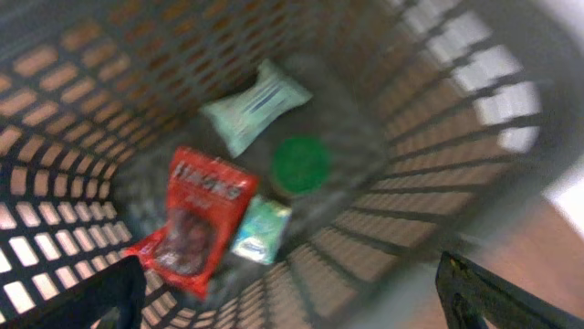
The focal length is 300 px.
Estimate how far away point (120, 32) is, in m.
0.237
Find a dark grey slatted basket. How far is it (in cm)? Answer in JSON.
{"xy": [443, 78], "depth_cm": 28.2}
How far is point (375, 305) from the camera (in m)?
0.170
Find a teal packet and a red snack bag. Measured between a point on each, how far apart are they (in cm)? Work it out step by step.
Teal packet: pixel (256, 243), depth ≈ 37.2 cm
Red snack bag: pixel (212, 188), depth ≈ 38.1 cm
Gap in the image plane ≈ 9.0 cm
Depth gap = 38.1 - 37.2 = 0.9 cm
Distance = √(gap in the image plane² + depth gap²) = √(9.0² + 0.9²) = 9.0 cm
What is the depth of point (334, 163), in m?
0.423
